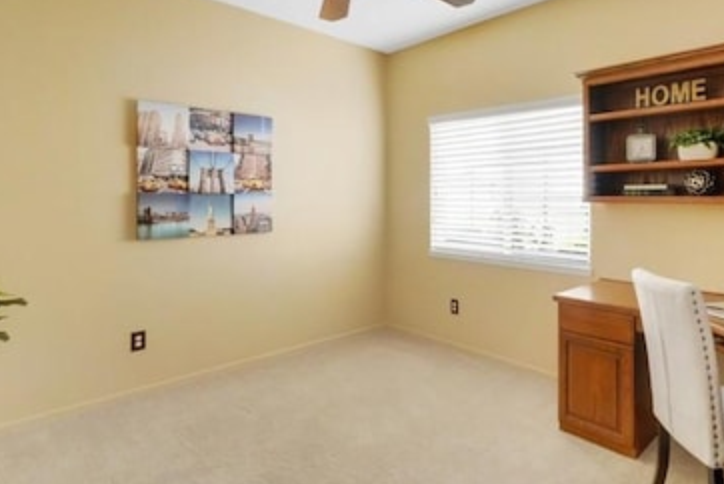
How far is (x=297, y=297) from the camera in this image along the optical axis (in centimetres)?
405

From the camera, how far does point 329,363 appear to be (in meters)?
3.76

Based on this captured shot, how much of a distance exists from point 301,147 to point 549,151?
2.05 m

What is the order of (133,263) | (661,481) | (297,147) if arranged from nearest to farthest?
(661,481)
(133,263)
(297,147)

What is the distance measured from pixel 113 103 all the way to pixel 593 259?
10.8ft

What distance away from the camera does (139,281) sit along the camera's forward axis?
10.9 feet

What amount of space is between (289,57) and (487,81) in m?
1.65

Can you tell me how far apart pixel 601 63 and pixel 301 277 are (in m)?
2.87

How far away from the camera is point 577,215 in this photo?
303 cm

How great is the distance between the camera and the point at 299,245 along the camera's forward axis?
401cm

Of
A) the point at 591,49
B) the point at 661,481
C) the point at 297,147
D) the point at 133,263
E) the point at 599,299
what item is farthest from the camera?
the point at 297,147

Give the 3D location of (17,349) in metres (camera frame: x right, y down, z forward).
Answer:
(-1.86, 0.56, 2.99)

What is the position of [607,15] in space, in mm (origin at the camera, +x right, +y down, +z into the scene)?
(1636, -1510, 2637)

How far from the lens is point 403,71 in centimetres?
423

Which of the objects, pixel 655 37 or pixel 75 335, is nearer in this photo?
pixel 655 37

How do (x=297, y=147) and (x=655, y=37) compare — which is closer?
(x=655, y=37)

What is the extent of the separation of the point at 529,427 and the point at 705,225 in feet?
5.05

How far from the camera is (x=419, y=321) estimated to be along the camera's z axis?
4.30 m

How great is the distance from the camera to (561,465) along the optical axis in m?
2.20

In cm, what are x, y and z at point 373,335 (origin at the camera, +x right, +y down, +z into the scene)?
(16, 83, 439)

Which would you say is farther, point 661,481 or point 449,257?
point 449,257

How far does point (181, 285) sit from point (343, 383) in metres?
1.32

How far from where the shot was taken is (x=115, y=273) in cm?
324
